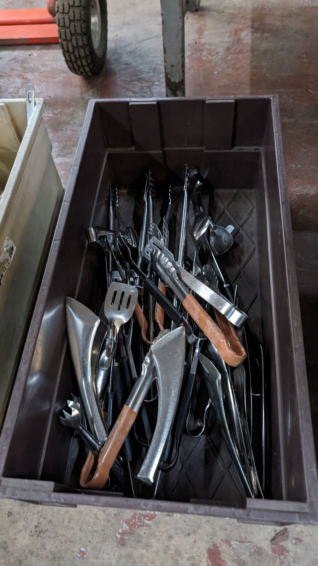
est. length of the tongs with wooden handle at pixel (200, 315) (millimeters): 220
